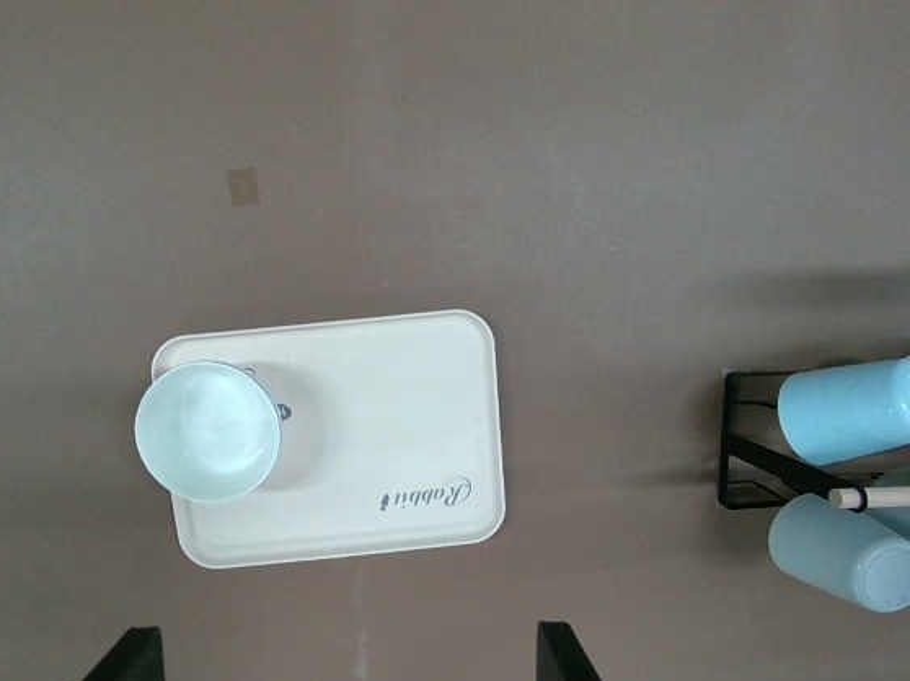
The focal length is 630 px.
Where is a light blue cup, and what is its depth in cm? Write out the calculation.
Pixel: (842, 414)
Edge pixels: (841, 367), (853, 457)
Span in pixels = sqrt((853 - 841)**2 + (457 - 367)**2) = 91 px
Real span ~ 6.8 cm
Depth = focal length * real span / span in pixels = 630 * 6.8 / 91 = 47.1 cm
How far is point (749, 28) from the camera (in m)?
0.53
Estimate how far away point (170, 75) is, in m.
0.53
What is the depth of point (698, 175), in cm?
55.2
